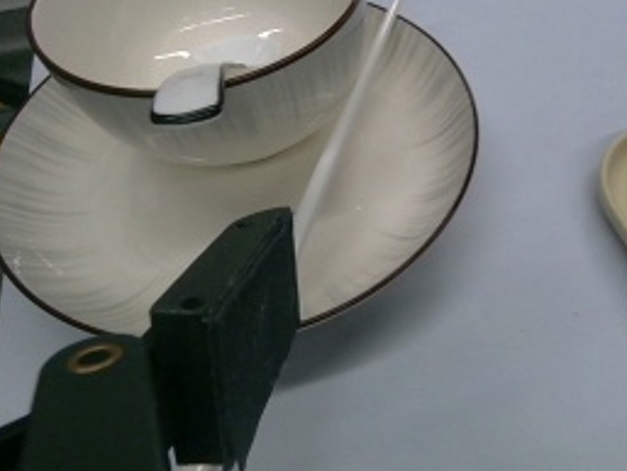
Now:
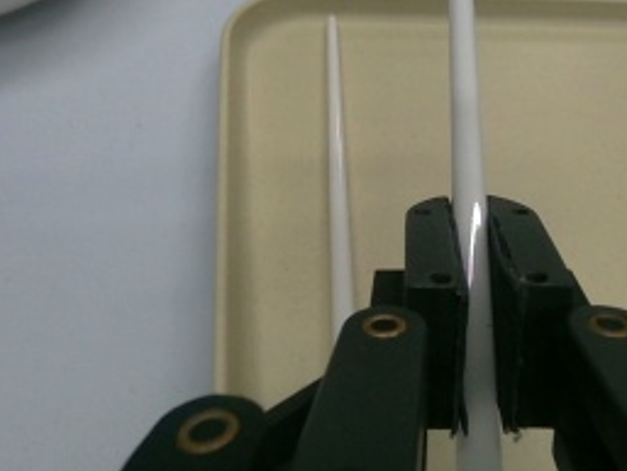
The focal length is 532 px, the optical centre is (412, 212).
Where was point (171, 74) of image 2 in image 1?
[556, 238]
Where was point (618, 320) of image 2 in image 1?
on the gripper
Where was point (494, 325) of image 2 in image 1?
on the gripper
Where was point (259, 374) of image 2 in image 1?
out of view
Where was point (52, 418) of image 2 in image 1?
out of view
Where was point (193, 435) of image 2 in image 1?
on the gripper
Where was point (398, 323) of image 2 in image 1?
on the gripper
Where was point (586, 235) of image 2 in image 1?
out of view
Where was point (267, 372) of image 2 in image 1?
out of view
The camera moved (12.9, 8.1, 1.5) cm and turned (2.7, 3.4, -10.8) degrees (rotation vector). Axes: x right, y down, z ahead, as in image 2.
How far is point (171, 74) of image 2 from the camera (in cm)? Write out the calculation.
In image 1: (556, 238)
Lens distortion: small
Without the rotation = (556, 238) rotated by (-2.7, -3.4, 10.8) degrees = (514, 286)
Shift in x = 514 − 171 = 343 px
Pixels from centre = 514 − 412 = 102 px
Depth = (focal length × move right − pixels from centre × move ahead) ÷ shift = (532 × 12.9 − 102 × 1.5) ÷ 343 = (6862.8 − 153) ÷ 343 = 6709.8 ÷ 343 = 19.6 cm
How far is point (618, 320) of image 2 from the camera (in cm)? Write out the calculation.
In image 1: it moves with the camera, so can't triangulate
Estimated depth ≈ 7.2 cm
